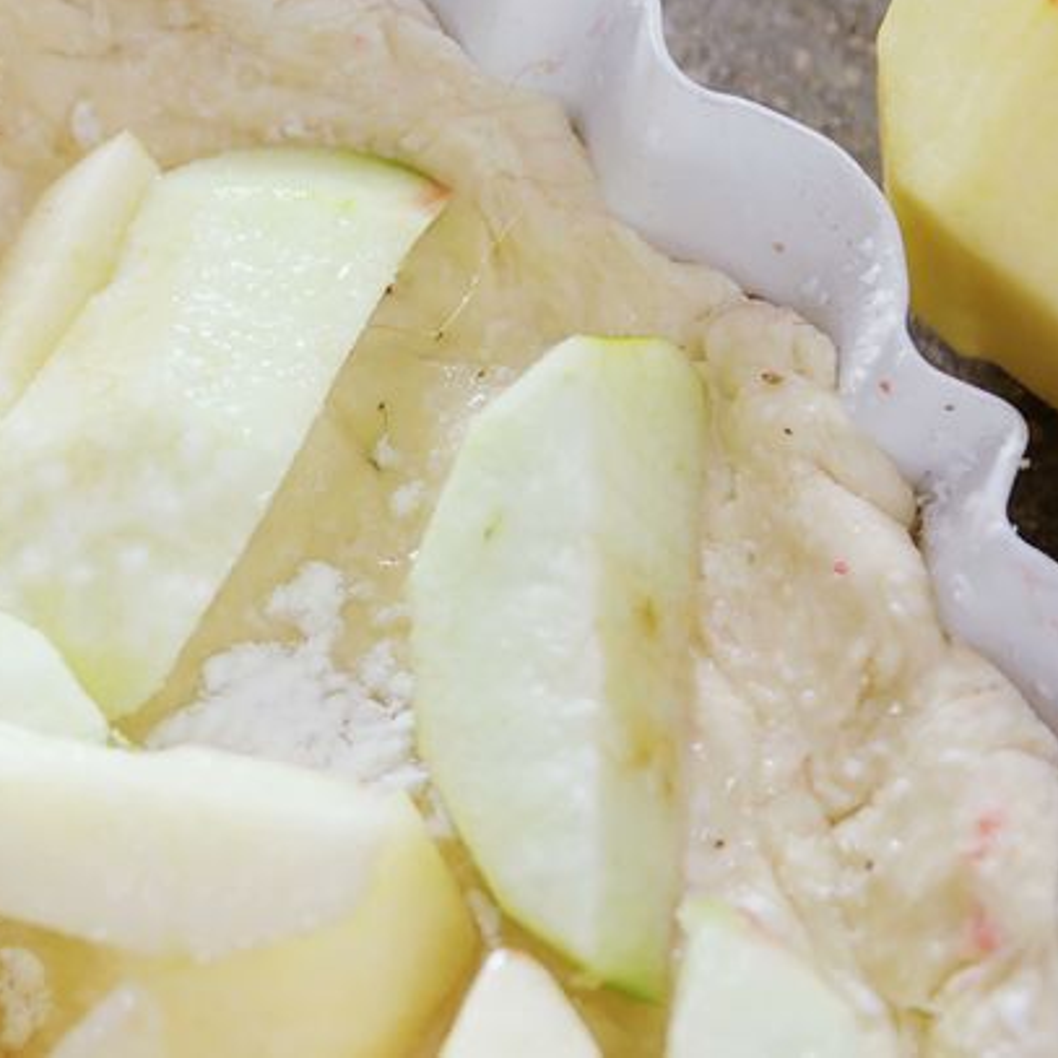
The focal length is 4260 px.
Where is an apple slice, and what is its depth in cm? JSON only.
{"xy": [565, 645], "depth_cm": 45.0}
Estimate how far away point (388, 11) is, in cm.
48.2
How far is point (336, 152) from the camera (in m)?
0.483
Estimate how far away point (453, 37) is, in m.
0.487
